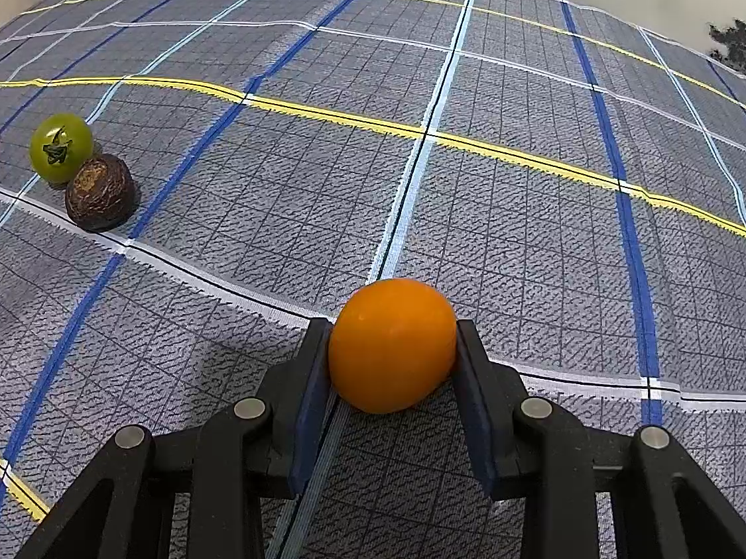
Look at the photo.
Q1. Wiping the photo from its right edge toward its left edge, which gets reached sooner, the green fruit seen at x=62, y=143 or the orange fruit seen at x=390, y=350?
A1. the orange fruit

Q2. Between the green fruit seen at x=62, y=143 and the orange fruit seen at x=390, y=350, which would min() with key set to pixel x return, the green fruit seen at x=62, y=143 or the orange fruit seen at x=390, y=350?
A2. the green fruit

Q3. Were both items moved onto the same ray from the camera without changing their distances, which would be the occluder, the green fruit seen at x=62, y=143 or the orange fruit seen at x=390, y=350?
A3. the orange fruit

